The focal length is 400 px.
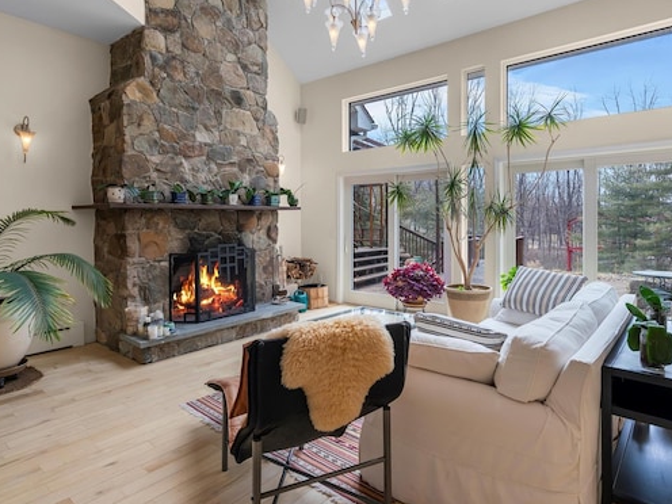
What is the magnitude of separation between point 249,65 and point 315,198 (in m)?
2.27

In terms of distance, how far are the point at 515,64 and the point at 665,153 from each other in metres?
1.84

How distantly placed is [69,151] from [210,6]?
221 cm

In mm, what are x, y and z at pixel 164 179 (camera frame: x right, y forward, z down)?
(-1769, 4110, -751)

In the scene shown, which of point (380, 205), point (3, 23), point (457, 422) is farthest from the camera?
point (380, 205)

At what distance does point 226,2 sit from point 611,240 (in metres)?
5.02

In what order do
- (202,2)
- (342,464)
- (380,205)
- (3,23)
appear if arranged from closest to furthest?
(342,464)
(3,23)
(202,2)
(380,205)

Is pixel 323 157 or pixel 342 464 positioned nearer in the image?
pixel 342 464

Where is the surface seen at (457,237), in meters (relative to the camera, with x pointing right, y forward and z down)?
(1.53, 5.12, -0.19)

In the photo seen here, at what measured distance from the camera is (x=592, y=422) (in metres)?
1.72

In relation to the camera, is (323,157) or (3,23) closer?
(3,23)

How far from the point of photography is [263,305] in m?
5.06

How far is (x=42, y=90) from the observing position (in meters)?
3.90

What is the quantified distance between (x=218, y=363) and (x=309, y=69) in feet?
15.3

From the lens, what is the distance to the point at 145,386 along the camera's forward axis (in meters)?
3.24

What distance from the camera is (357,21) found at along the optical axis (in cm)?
301

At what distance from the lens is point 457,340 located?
1.92 m

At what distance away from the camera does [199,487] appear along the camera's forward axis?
2051 millimetres

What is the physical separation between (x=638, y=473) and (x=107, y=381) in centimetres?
359

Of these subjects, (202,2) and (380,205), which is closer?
(202,2)

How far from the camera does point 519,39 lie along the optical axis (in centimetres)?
457

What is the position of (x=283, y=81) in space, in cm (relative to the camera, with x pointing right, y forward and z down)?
(-83, 633, -271)

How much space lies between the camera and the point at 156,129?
4012 millimetres
